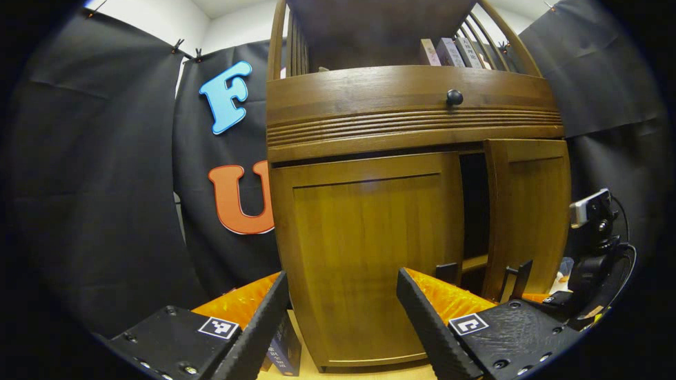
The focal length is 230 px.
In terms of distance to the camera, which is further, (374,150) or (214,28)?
(214,28)

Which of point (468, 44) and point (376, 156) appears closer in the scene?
point (376, 156)

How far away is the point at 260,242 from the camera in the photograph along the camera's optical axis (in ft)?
2.394

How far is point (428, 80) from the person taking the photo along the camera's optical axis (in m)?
0.270

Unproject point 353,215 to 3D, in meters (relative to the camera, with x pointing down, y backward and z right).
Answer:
(0.038, -0.287, 0.020)

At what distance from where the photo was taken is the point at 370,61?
64.9 cm

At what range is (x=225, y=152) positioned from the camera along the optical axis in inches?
28.21

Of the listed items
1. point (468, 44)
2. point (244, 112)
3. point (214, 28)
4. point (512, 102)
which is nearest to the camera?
point (512, 102)

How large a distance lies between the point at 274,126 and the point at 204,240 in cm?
67.5

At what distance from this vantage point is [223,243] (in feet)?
2.352

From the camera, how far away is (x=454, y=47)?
1.466 ft

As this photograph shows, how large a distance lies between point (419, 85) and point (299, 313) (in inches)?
17.40

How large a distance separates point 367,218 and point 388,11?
26.80 inches

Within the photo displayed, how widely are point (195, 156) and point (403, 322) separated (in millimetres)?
837

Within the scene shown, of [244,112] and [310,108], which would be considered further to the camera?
[244,112]

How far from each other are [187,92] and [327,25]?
2.054ft

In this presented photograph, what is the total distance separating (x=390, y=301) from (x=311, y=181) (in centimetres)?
24.1

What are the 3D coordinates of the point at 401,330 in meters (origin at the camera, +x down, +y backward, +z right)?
(0.286, -0.307, 0.108)

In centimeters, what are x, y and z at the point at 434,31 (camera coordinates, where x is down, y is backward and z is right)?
(-62.2, -51.8, 33.3)

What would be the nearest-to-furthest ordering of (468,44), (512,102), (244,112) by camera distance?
(512,102), (468,44), (244,112)

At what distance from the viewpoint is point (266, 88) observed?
282 mm

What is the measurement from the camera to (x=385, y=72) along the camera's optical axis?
0.900 ft

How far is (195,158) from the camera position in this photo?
683 mm
